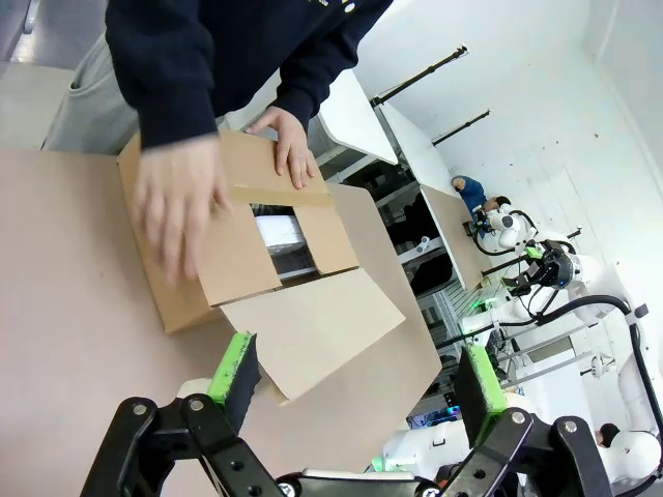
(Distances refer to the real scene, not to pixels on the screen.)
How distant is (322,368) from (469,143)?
3.13 m

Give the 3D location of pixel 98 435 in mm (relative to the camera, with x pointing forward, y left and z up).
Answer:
(305, 242, -188)

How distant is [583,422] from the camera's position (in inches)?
3.26

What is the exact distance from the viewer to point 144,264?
1.453 ft

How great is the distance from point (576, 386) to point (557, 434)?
2.08m

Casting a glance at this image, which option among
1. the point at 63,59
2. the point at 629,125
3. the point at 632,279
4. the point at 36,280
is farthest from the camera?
the point at 629,125

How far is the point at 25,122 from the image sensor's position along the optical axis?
1.03 meters

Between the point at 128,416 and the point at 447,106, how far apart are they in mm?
3168

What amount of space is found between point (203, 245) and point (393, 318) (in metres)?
0.35

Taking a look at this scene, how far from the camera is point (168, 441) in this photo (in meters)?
0.09

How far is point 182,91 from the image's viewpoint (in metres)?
0.32

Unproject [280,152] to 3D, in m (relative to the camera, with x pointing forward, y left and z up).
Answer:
(0.573, 0.081, 0.160)

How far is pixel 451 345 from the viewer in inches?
71.79

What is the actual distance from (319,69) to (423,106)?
2.35 meters

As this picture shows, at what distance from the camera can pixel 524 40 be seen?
7.250ft

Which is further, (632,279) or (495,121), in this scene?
(495,121)

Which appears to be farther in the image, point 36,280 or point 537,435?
point 36,280

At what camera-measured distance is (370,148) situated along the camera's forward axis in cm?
137.6

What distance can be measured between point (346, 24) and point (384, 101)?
5.337 ft

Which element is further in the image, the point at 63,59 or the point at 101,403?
the point at 63,59

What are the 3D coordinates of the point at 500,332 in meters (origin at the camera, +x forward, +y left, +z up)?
(2.331, -1.147, -0.534)

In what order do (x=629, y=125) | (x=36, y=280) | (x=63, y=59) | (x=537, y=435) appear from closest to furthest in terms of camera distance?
(x=537, y=435) < (x=36, y=280) < (x=63, y=59) < (x=629, y=125)

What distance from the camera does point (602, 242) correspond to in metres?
2.56
